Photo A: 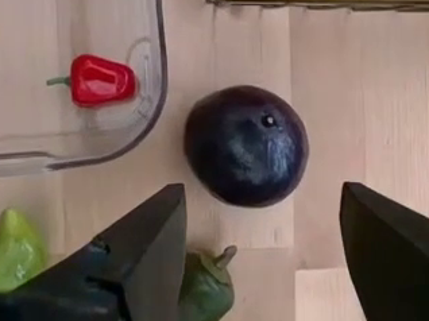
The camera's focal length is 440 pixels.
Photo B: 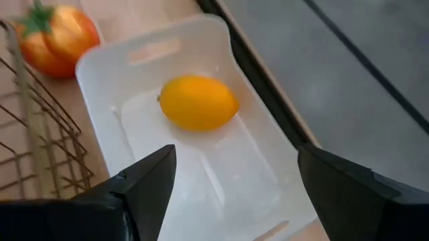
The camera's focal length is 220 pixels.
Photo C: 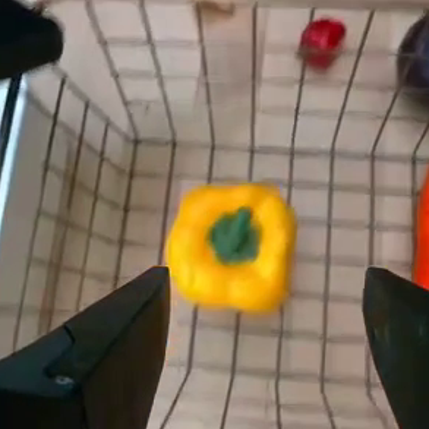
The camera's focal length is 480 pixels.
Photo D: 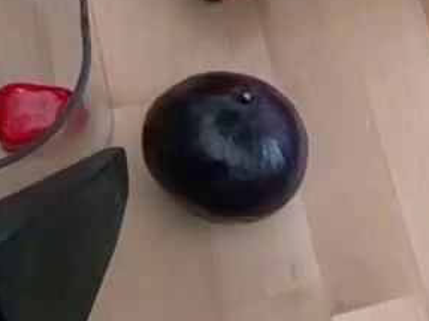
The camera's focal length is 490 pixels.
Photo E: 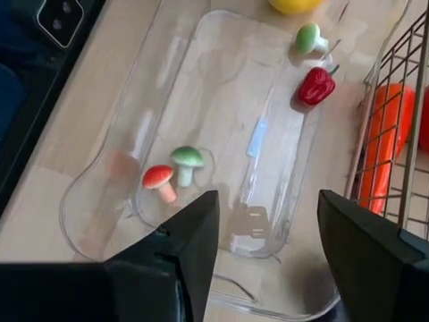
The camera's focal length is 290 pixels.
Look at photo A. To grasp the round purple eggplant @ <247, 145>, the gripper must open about 66 mm.
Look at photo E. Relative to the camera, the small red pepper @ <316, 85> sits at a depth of 270 mm.
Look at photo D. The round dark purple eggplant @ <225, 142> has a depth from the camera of 185 mm.
